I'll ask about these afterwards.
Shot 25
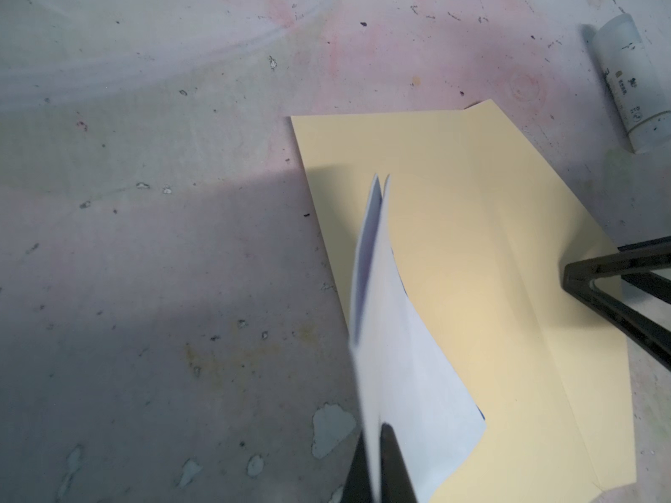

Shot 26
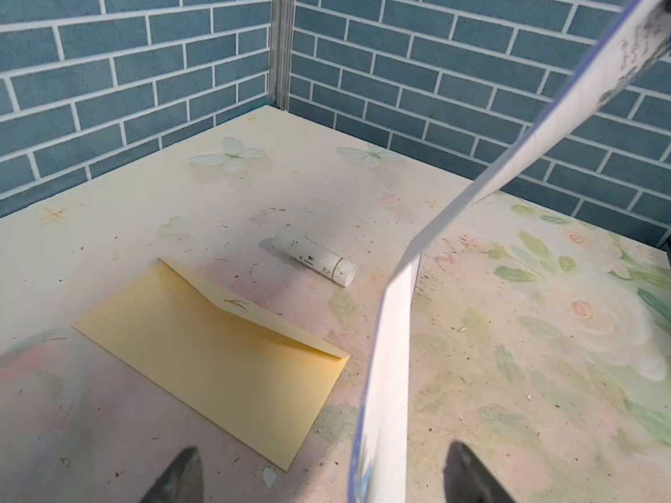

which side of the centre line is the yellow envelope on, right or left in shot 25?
right
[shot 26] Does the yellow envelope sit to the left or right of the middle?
left
